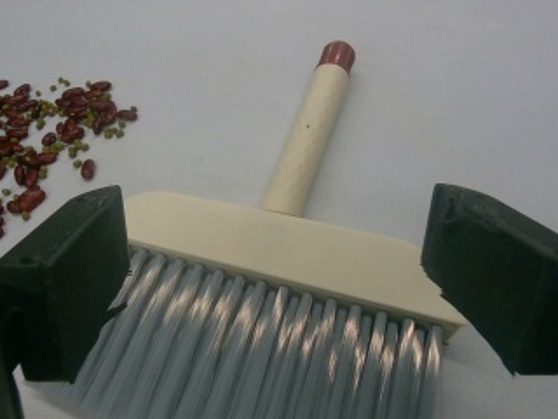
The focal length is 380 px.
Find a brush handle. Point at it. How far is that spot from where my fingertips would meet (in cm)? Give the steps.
Where the fingertips would meet: at (278, 231), depth ≈ 11.2 cm
Brush handle: at (286, 196), depth ≈ 18.4 cm
Ahead = object depth - fingertip depth = 18.4 - 11.2 = 7.2 cm
Right of the fingertips ≈ 1.0 cm
Down from the fingertips ≈ -1.3 cm
Total distance = √(ahead² + right² + down²) = √(7.2² + 1.0² + (-1.3)²) = 7.4 cm
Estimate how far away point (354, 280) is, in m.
0.151
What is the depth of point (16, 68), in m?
0.322
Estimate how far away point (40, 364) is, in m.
0.068
